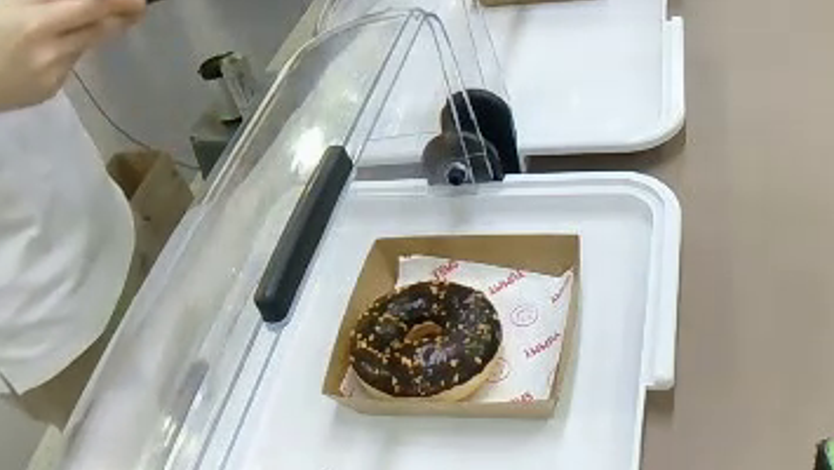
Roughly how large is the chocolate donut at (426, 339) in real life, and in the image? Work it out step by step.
Real size ≈ 9.1 cm
Edges: (351, 338), (499, 343)
Size in pixels = √((499 - 351)² + (343 - 338)²) = 148 px
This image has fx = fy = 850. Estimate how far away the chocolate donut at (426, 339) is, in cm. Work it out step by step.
Depth = focal length · real size / size in pixels = 850 · 9.1 / 148 = 52.3 cm
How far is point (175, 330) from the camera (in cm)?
34.6
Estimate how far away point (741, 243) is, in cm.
56.0
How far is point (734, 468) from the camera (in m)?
0.443
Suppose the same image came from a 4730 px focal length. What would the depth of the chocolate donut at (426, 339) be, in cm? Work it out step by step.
Depth = focal length · real size / size in pixels = 4730 · 9.1 / 148 = 290.8 cm
